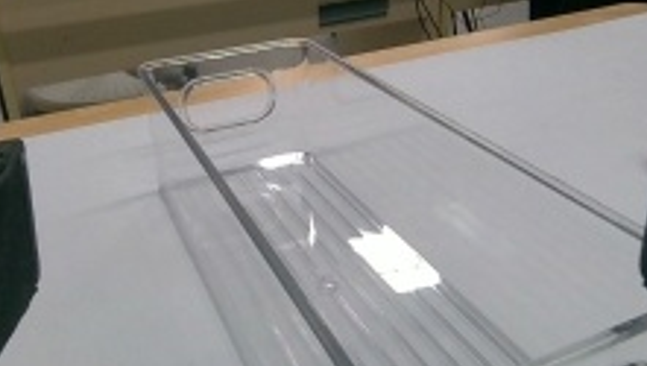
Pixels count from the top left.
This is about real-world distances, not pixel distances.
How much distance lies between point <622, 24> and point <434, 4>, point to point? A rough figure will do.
The straight-line distance between point <622, 24> and point <434, 4> is 125 cm.

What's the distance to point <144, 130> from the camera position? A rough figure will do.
Looking through the camera, point <144, 130> is about 44 cm away.

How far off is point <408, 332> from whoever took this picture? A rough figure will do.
Point <408, 332> lies at roughly 26 cm from the camera.

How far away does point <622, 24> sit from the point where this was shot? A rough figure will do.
Point <622, 24> appears at a camera distance of 62 cm.

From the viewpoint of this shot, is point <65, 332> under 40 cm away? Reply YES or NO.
YES

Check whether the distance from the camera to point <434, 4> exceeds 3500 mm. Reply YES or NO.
NO

